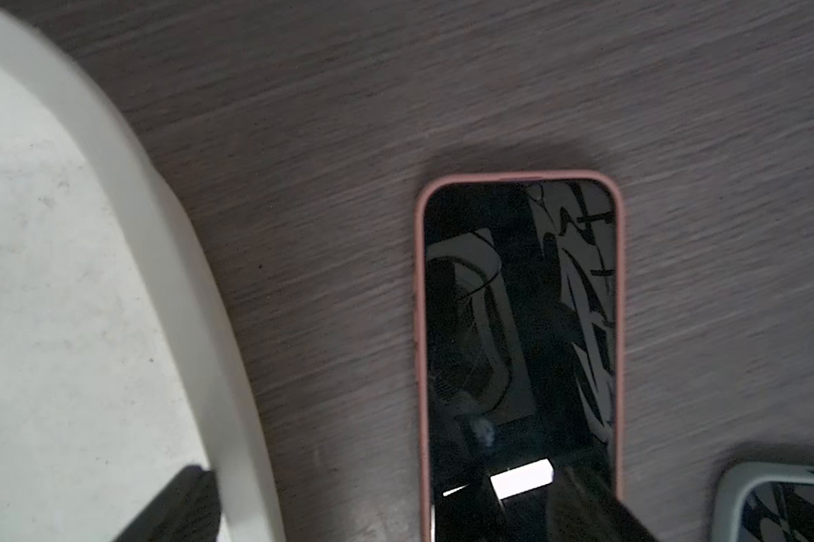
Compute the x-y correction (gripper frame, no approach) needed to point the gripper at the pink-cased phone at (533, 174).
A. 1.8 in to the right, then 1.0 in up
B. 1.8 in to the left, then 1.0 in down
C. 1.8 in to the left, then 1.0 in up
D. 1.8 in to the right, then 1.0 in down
A
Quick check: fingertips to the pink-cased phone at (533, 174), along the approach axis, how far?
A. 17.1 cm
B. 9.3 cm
B
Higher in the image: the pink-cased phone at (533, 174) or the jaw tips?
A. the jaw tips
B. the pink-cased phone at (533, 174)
B
